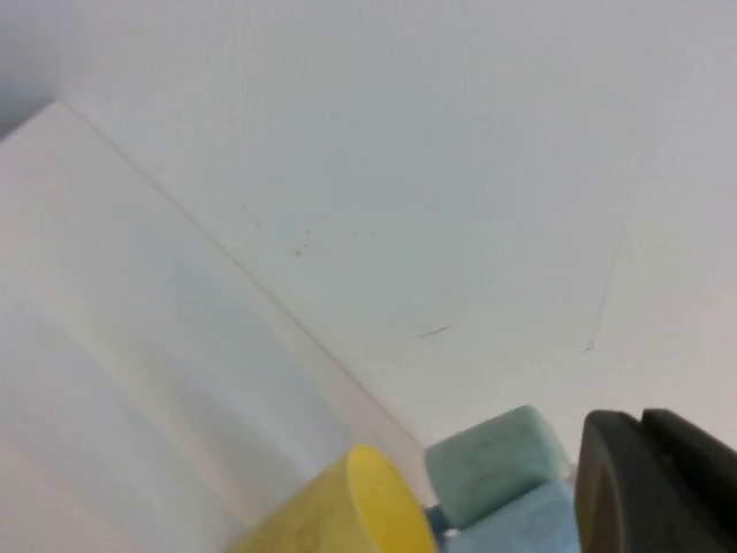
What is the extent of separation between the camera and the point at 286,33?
532mm

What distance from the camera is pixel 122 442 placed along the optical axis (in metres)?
0.36

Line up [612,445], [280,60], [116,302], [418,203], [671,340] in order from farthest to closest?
[671,340] > [418,203] > [280,60] > [116,302] > [612,445]

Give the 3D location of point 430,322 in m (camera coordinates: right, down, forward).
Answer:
(0.063, 0.035, 0.666)

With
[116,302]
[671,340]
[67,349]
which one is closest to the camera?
[67,349]

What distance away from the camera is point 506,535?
48.6cm

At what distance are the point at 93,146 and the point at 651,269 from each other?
500 mm

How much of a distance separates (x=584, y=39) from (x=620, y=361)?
32.1cm

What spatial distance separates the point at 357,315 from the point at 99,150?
26.5cm

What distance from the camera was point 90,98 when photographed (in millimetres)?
546

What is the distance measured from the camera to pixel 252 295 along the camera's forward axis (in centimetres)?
61.8

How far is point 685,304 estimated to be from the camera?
2.210 ft

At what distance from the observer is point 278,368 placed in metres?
0.56

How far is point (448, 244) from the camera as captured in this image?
627 mm

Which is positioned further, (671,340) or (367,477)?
(671,340)

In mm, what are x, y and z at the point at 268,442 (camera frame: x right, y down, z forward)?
(-65, 108, 476)

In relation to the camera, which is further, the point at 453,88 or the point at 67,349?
the point at 453,88

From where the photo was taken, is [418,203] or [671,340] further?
[671,340]

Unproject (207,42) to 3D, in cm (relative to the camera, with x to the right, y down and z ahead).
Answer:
(-11.9, -18.5, 53.2)

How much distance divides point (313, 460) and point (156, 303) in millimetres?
162

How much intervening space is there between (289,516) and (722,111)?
482 mm

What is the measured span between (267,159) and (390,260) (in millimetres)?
143

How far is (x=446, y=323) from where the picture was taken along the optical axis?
66.8 centimetres
